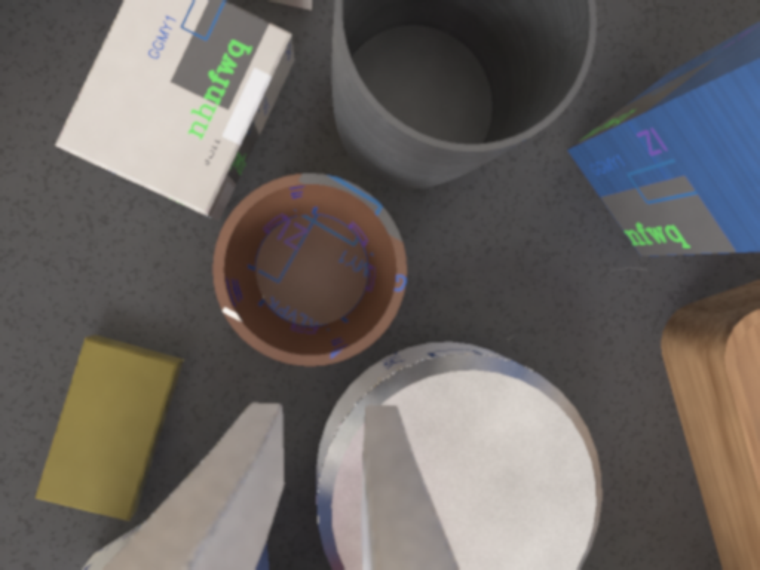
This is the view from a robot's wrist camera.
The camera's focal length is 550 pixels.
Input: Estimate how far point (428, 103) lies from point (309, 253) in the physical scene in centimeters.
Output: 6.2
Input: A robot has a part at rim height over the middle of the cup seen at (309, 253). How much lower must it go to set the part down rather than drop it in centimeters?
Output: 3.1
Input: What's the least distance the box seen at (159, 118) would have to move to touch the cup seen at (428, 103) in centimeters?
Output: 1.5
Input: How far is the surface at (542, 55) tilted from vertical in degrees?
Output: 1
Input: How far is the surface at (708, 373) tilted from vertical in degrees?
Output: 0
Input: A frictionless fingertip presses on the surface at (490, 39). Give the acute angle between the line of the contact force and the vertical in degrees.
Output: 87
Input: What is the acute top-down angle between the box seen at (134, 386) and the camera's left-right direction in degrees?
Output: 73
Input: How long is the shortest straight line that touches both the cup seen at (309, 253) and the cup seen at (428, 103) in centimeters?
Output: 1.0
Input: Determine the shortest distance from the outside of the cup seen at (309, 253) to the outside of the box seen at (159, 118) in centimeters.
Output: 1.1
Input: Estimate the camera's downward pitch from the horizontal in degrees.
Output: 83
